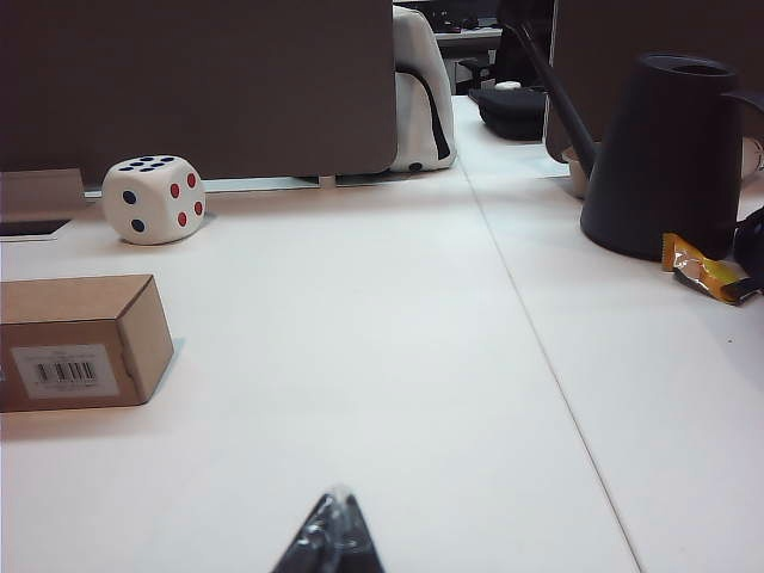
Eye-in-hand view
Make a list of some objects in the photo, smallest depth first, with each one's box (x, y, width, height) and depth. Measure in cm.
brown cardboard box: [0, 275, 173, 137]; 34.0 cm
yellow snack wrapper: [661, 233, 98, 73]; 45.4 cm
black watering can: [498, 0, 266, 260]; 48.3 cm
white dice: [101, 155, 104, 90]; 57.6 cm
black bag: [469, 88, 78, 53]; 94.6 cm

